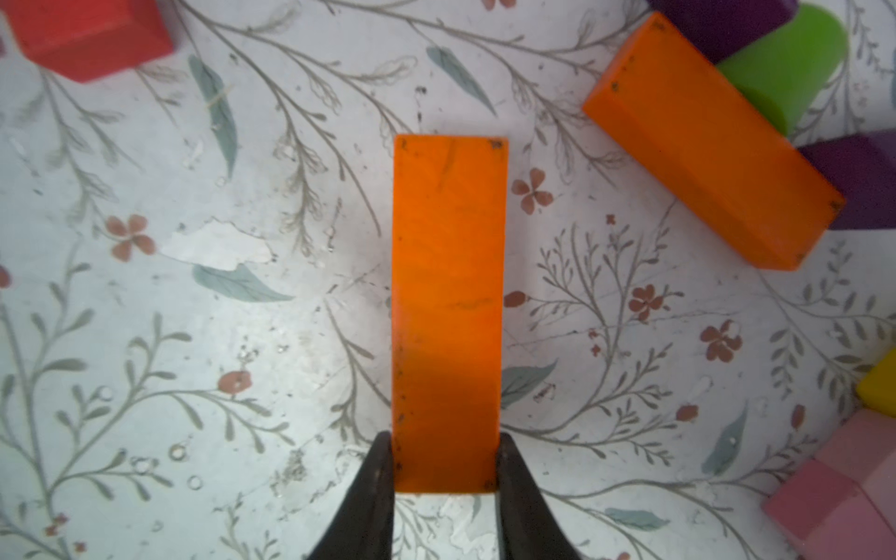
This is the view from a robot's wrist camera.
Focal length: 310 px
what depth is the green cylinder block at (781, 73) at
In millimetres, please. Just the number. 96
